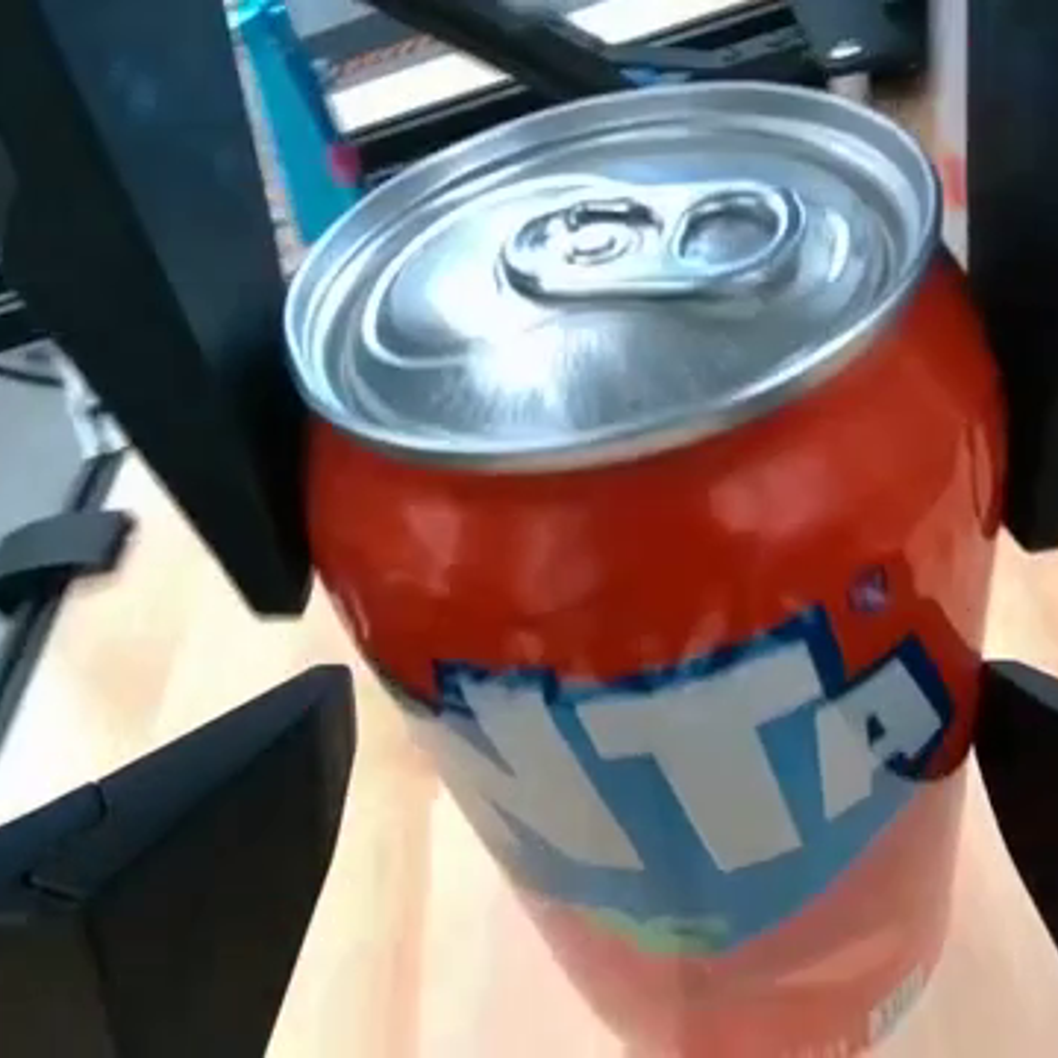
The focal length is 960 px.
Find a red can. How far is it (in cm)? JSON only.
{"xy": [645, 368], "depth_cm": 6.9}
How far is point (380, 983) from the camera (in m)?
0.21
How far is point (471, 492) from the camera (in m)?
0.07
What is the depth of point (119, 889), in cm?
6.3
